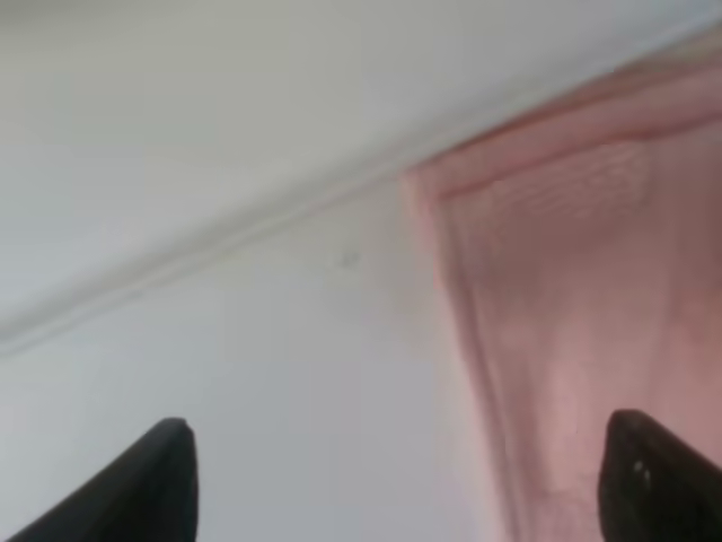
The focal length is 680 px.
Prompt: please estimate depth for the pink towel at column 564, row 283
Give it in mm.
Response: around 167mm

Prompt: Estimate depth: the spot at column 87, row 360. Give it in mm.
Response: around 171mm

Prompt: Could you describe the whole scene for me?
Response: This is a blurry close-up of a pale, smooth surface with a folded or hemmed pink cloth lying on the right. A light-coloured band runs diagonally across the upper part, and two dark gripper tips poke in at the bottom corners.

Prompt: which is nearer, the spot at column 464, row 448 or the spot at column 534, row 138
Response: the spot at column 534, row 138

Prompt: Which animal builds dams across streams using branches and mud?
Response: The beaver

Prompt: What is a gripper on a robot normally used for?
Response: Grasping and holding objects

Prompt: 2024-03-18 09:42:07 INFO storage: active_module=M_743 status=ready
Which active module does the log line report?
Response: The active module is M_743.

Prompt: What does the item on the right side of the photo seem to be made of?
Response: It looks like it is made of soft fabric.

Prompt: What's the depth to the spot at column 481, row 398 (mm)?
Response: around 176mm

